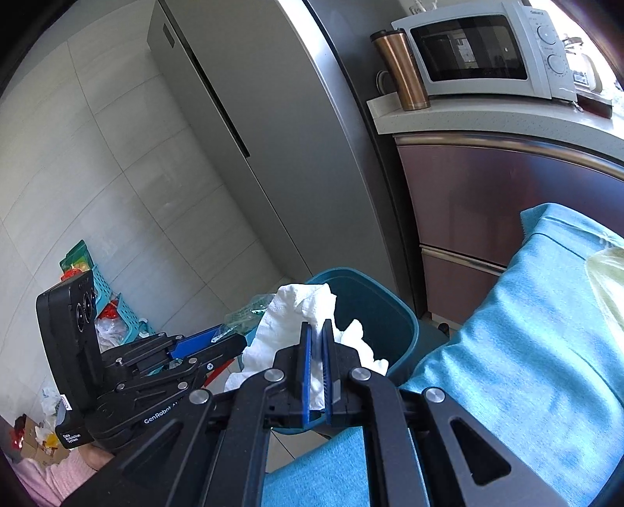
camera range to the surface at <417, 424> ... 6.2 centimeters
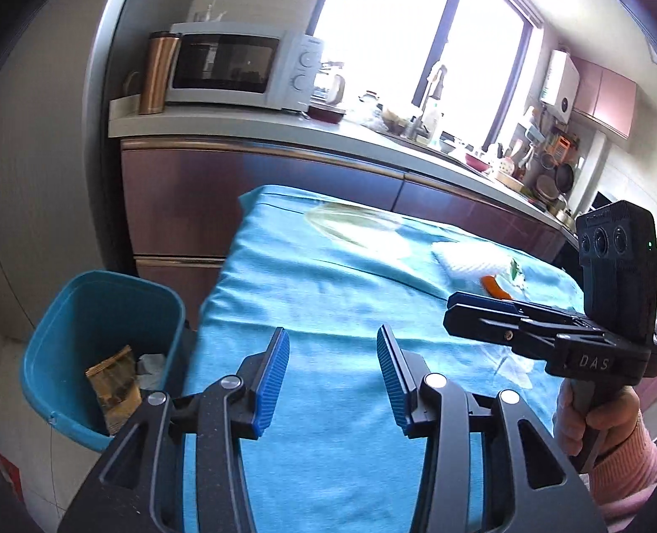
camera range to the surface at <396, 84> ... 105.5 centimeters
